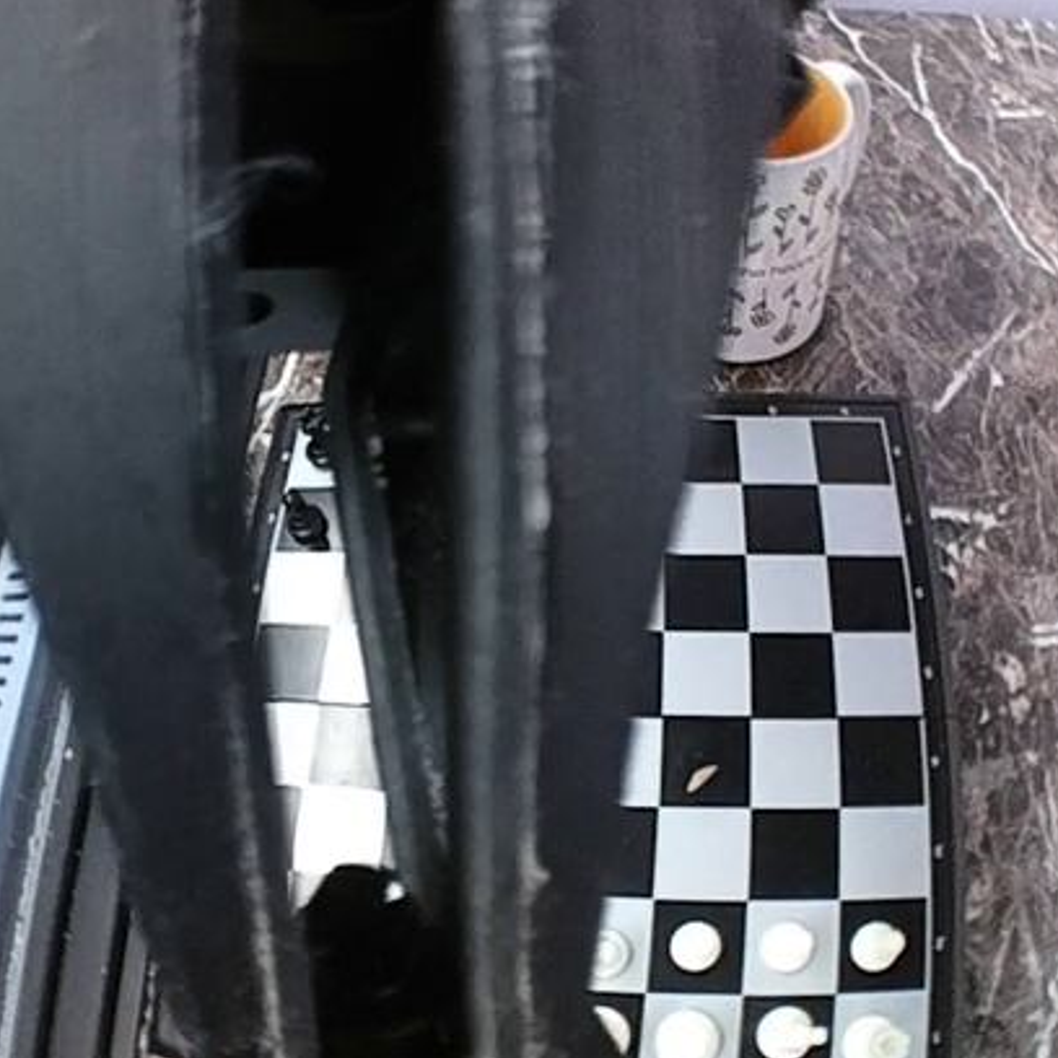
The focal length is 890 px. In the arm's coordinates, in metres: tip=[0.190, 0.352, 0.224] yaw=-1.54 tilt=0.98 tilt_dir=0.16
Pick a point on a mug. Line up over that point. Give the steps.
Mug: pixel (792, 226)
Going straight down, the gripper lands at: (412, 989)
Offset right in the image ≈ 0.123 m
Offset up in the image ≈ 0.252 m
Image right, in the arm's axes = (cos(yaw), sin(yaw)) = (cos(-1.54), sin(-1.54)) = (0.031, -1.000)
Image up, in the arm's axes = (-sin(yaw), cos(yaw)) = (1.000, 0.031)
Move = offset right × image right + offset up × image up = 0.123 × (0.031, -1.000) + 0.252 × (1.000, 0.031) = (0.256, -0.115) m
Target = tip + move = (0.190, 0.352) + (0.256, -0.115) = (0.446, 0.237) m
Length of the move = √(0.256² + (-0.115)²) = 0.281 m
Lined up before the move (within 0.02 m)? 0.281 ≥ 0.02, so no
